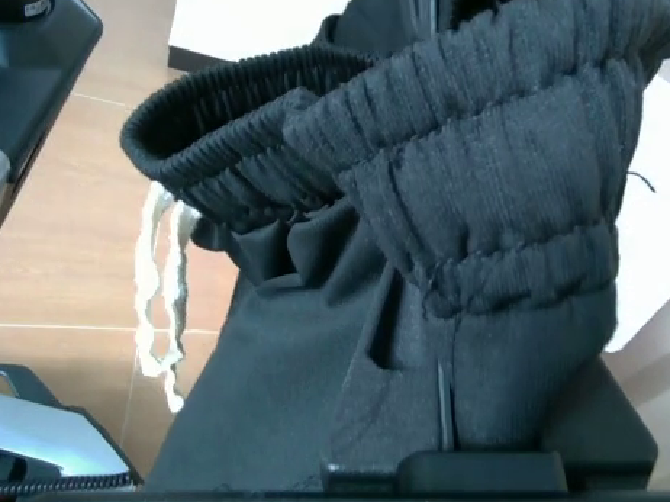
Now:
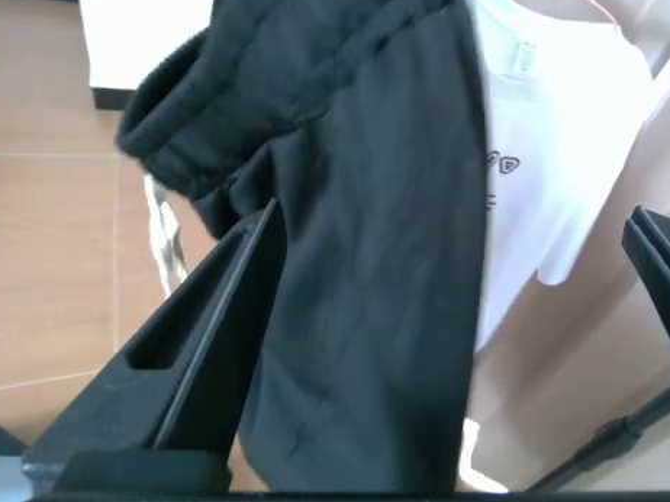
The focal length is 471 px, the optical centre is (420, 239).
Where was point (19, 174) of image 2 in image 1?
[87, 117]
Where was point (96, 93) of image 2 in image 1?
[171, 51]
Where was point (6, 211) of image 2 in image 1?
[68, 150]
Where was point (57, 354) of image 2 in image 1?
[89, 304]
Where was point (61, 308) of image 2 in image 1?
[102, 258]
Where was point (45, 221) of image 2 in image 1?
[102, 168]
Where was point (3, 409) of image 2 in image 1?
[29, 349]
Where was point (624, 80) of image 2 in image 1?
out of view
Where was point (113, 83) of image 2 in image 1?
[193, 46]
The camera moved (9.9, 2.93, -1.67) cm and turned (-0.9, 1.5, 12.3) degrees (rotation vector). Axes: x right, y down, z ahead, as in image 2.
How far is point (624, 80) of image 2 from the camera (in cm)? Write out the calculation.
Match in image 1: out of view, so can't triangulate
Estimated depth ≈ 62.4 cm
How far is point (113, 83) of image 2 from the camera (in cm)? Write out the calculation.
Match in image 1: (193, 46)
Lens distortion: small
With the camera's turn undone = (193, 46) rotated by (0.9, -1.5, -12.3) degrees = (139, 90)
Disparity in x = 139 − 113 = 26 px
Pixels from centre = 139 − 420 = -281 px
Depth = (focal length × move right − pixels from centre × move ahead) ÷ disparity = (471 × 9.9 − (-281) × (-1.67)) ÷ 26 = (4662.9 − 469.27) ÷ 26 = 4193.63 ÷ 26 = 161.3 cm
